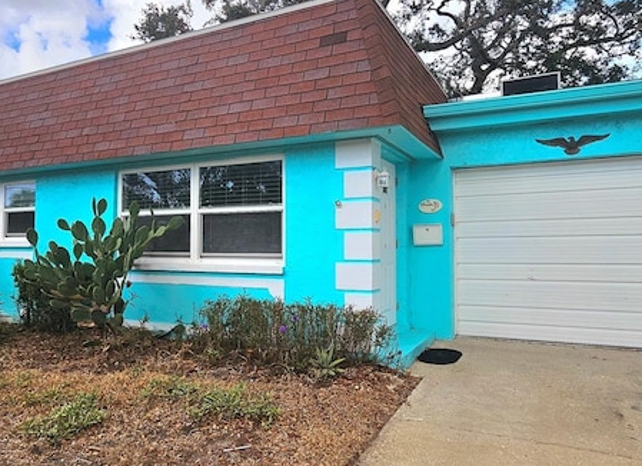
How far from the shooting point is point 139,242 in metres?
5.67

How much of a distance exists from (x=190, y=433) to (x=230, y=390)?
0.67 metres

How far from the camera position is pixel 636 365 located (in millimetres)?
4847

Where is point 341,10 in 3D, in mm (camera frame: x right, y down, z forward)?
(256, -2756, 5445)

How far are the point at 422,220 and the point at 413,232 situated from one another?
0.68 feet

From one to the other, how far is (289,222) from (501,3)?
36.1 feet

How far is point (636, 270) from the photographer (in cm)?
543

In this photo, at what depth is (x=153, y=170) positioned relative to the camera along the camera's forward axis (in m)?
6.72

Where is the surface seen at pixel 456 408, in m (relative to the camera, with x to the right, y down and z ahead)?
(1.19, 1.52, 3.85)

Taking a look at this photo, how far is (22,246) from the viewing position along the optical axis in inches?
319

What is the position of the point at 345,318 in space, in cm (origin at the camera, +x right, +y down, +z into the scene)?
(26, 89, 468)

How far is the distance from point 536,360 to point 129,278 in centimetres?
579

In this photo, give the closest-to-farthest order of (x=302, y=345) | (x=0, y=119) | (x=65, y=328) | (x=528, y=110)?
(x=302, y=345)
(x=528, y=110)
(x=65, y=328)
(x=0, y=119)

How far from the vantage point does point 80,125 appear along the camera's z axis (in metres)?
7.04

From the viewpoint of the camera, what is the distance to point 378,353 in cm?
480

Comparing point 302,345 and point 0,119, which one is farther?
point 0,119

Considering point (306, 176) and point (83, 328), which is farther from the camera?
point (83, 328)

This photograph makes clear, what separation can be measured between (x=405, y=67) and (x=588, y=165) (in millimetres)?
2723

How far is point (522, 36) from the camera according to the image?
12.7m

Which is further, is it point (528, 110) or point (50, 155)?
point (50, 155)

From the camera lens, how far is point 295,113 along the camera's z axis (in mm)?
5135

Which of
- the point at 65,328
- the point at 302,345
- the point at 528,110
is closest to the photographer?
the point at 302,345

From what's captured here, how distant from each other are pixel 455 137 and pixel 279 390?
4245 millimetres
